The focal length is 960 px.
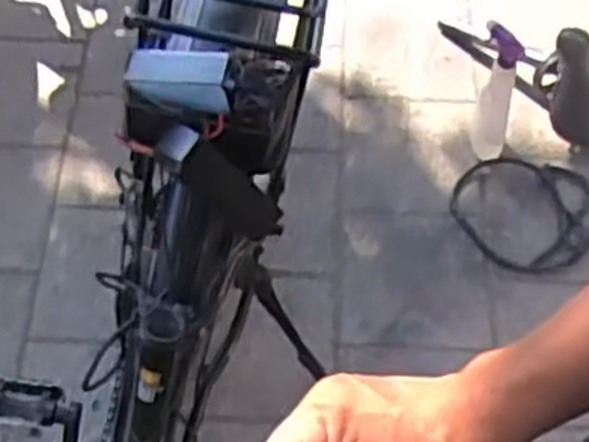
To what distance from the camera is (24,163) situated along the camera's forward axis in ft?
5.33

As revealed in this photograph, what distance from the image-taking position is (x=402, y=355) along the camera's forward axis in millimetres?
1349

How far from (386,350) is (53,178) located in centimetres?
63.8

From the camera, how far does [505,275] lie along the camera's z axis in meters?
1.47

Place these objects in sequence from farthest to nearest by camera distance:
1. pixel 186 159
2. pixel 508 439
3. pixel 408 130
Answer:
pixel 408 130 > pixel 186 159 > pixel 508 439

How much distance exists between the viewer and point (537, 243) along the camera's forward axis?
59.25 inches

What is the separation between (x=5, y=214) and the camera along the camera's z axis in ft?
5.17

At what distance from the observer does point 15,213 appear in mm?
1567

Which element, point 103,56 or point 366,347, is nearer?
point 366,347

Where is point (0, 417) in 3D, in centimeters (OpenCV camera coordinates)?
(-28.6, 19.0, 94.1)

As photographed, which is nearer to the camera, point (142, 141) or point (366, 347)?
point (142, 141)

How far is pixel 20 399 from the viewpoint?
960mm

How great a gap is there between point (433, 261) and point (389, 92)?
0.36 meters

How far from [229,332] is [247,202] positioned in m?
0.37

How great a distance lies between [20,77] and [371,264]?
2.542 feet

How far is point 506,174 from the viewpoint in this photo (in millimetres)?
1567

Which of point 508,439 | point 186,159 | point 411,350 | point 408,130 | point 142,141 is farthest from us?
point 408,130

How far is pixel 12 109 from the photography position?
169.5 cm

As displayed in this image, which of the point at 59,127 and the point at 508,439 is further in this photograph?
the point at 59,127

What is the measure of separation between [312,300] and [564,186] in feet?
1.56

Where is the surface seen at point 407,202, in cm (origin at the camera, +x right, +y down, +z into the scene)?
(18.1, -2.9, 152.8)

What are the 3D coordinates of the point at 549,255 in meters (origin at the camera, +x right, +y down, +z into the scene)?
(0.397, 0.054, 1.491)

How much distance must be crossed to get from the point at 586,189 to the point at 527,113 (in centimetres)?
16.5
